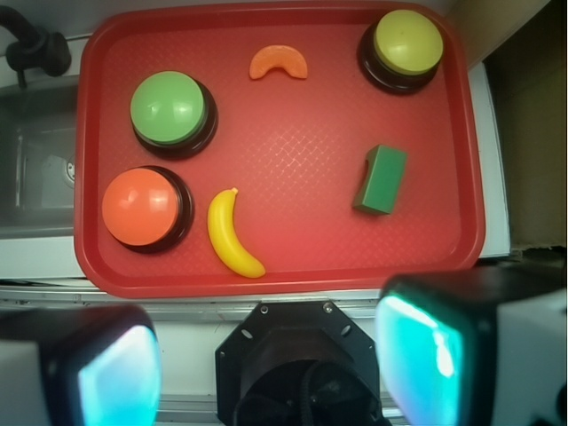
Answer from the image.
Prompt: Tell me how far it is between point (199, 32) and the green arch block at (381, 180).
Response: Around 24.6 cm

Prompt: how far away is the tray at (292, 151) from the camera in this shot
Response: Around 29.6 cm

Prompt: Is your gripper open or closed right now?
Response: My gripper is open, with its two fingers wide apart.

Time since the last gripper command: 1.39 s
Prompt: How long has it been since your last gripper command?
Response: 1.39 s

Prompt: how far away is point (64, 301) from the camera in this shot
Response: Around 29.5 cm

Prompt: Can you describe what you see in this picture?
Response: I see a red tray holding three dome-shaped buttons in orange, green and yellow, along with a yellow banana, a green block and a small curved orange piece, with a sink off to the left.

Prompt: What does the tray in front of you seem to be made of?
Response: It seems to be made of plastic.

Prompt: In this picture, how far from the camera is the green arch block at (381, 180)?
Response: Around 27.5 cm

